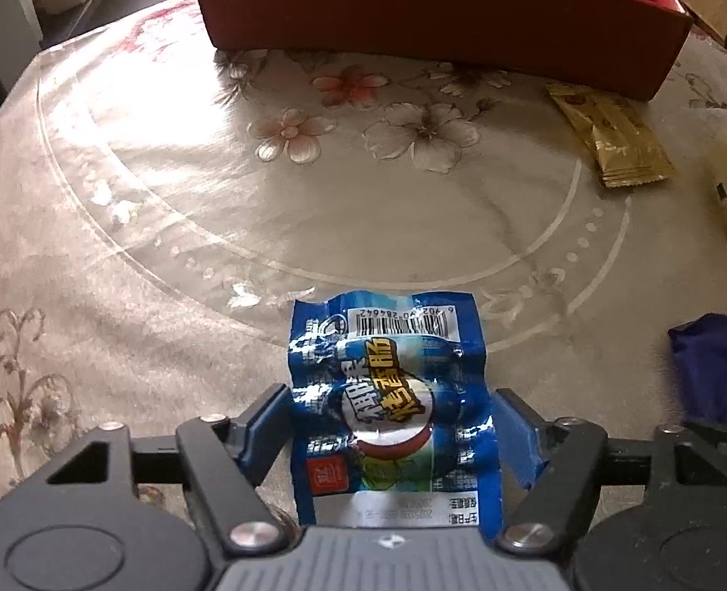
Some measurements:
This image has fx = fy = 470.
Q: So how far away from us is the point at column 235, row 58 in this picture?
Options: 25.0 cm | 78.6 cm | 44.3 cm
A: 25.0 cm
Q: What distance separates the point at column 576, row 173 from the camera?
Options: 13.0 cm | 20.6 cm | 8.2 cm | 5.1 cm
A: 20.6 cm
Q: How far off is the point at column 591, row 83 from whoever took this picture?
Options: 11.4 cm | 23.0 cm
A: 23.0 cm
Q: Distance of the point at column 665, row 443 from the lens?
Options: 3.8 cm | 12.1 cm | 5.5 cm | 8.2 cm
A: 8.2 cm
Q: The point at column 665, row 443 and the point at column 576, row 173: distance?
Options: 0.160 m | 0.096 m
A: 0.160 m
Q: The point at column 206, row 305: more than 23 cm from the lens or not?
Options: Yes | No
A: No
